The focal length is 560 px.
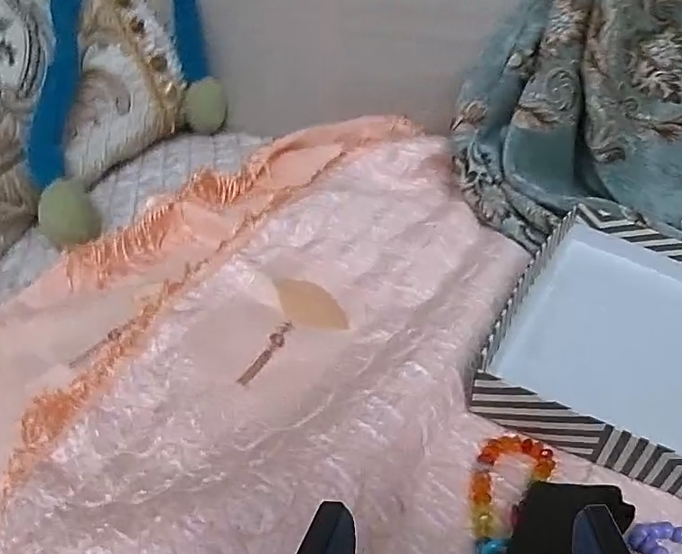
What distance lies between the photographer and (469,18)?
54.5 centimetres

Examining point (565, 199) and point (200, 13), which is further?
point (200, 13)

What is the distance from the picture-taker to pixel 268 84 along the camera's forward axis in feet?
2.331

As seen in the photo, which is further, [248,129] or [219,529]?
[248,129]

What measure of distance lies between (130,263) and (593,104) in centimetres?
41.3

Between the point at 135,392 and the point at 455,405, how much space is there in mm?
200

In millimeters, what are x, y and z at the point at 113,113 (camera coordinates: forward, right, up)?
(615, -278, 203)

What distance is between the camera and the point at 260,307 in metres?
0.397

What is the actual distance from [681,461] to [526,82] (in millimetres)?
365

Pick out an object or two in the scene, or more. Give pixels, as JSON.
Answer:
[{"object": "orange-rainbow bead bracelet", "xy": [481, 492]}]

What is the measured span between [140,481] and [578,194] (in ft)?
1.448

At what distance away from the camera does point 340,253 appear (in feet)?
1.452

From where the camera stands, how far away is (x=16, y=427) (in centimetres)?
31.7

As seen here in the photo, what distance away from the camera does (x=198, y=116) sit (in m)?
0.732

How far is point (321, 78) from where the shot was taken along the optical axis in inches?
26.29

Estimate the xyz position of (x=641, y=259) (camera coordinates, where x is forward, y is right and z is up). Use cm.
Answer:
(42.2, 24.9, 2.2)

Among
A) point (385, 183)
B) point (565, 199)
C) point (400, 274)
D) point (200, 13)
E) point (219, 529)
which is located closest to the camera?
point (219, 529)

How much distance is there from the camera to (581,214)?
43.9cm
